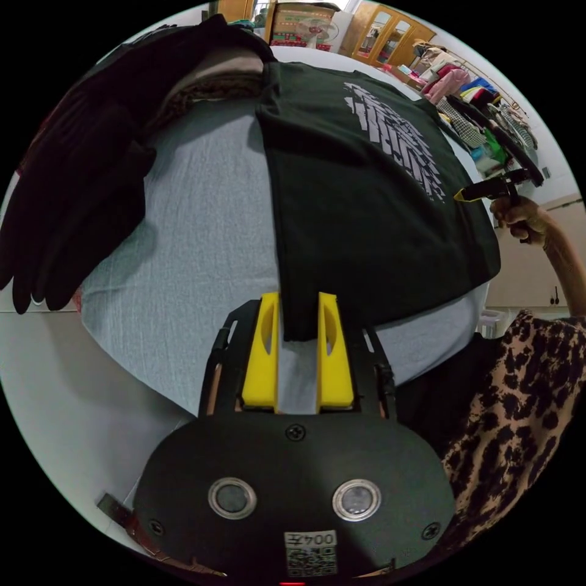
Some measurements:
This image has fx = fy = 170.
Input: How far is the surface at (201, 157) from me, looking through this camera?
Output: 16.2cm.
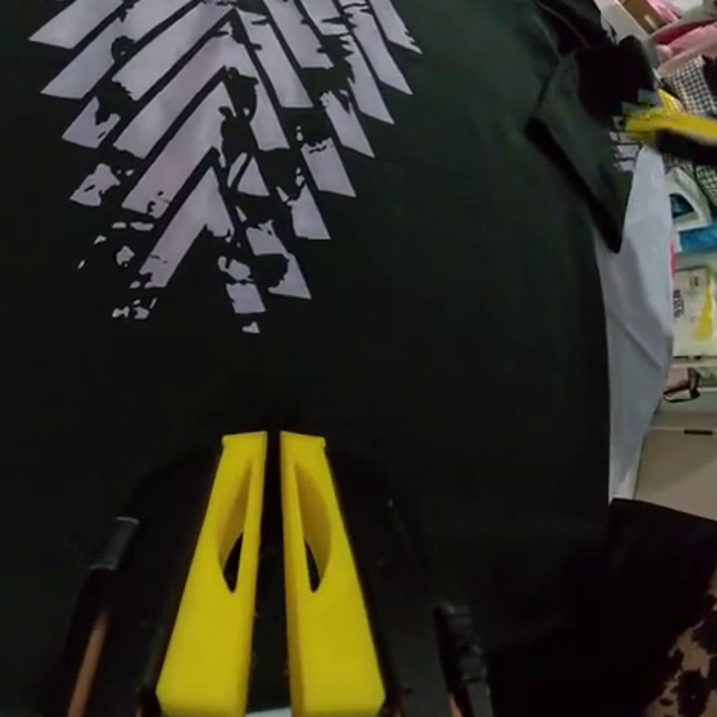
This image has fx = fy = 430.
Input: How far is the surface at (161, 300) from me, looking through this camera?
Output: 14.9cm.
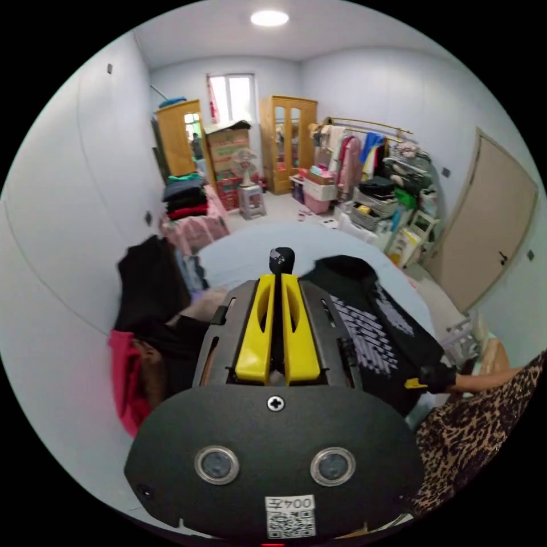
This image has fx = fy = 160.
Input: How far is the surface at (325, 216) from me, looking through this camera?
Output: 257.3cm.
